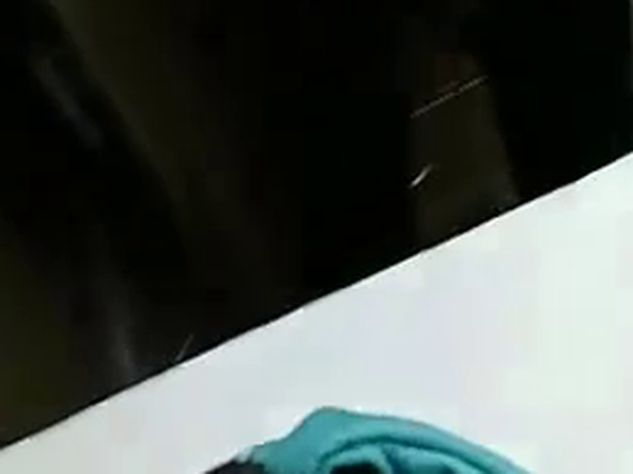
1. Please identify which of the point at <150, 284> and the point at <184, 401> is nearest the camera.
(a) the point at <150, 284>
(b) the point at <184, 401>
(b)
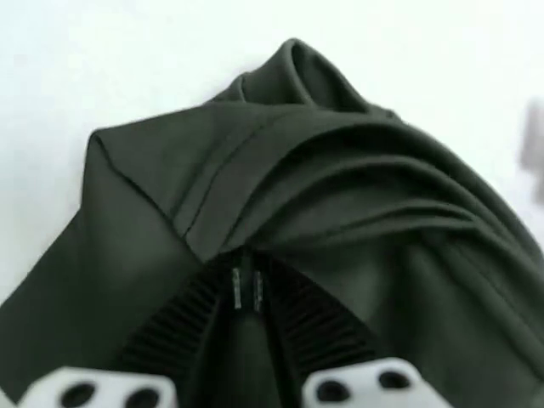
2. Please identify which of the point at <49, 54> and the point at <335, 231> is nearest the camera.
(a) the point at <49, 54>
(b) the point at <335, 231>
(b)
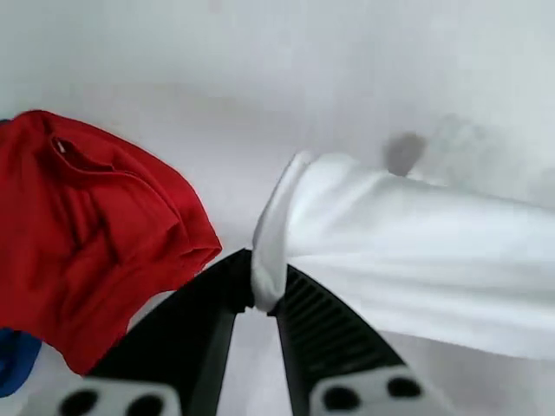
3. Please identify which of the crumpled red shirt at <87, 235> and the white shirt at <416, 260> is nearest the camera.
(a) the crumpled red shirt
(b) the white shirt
(b)
